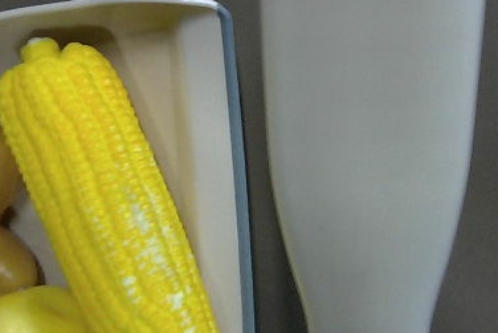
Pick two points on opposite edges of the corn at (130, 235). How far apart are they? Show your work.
True size ~ 5.1 cm
Edges: (61, 265), (177, 216)
Apparent size = sqrt((177 - 61)**2 + (265 - 216)**2) = 126 px
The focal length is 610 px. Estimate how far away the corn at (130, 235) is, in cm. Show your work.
Depth = focal length * true size / apparent size = 610 * 5.1 / 126 = 24.7 cm
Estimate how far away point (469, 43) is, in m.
0.107
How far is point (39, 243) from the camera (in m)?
0.303
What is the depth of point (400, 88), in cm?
10.4
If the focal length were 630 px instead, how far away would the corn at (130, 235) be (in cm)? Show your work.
Depth = focal length * true size / apparent size = 630 * 5.1 / 126 = 25.5 cm
